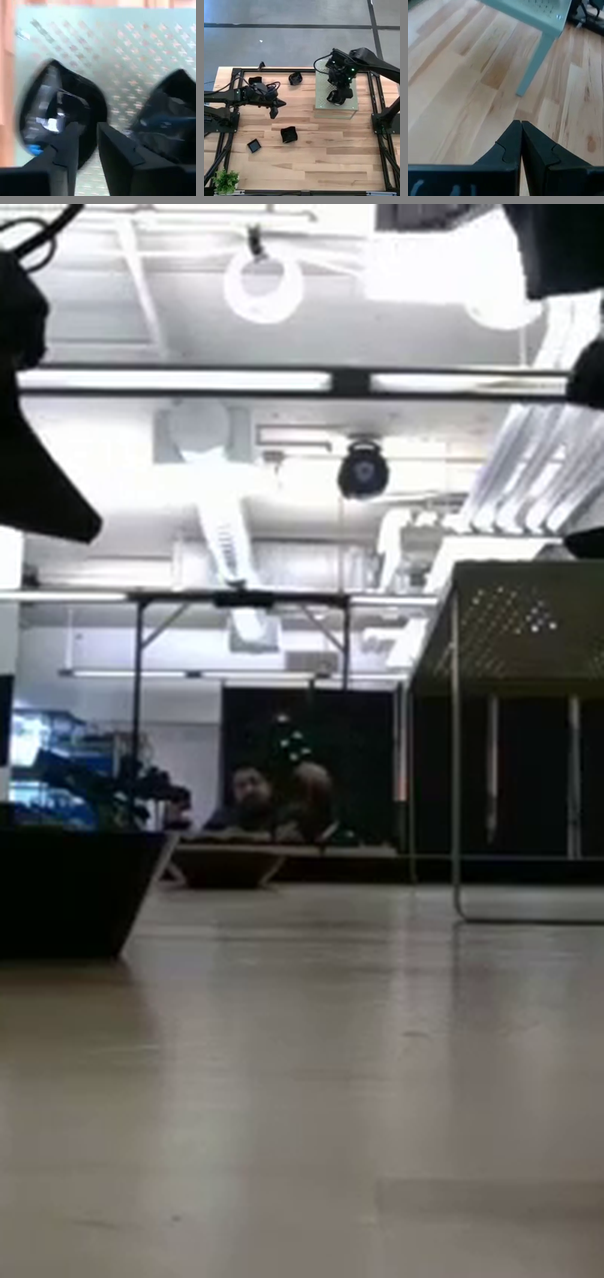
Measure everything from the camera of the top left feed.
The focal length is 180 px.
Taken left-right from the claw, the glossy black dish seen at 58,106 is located 2.4 cm left.
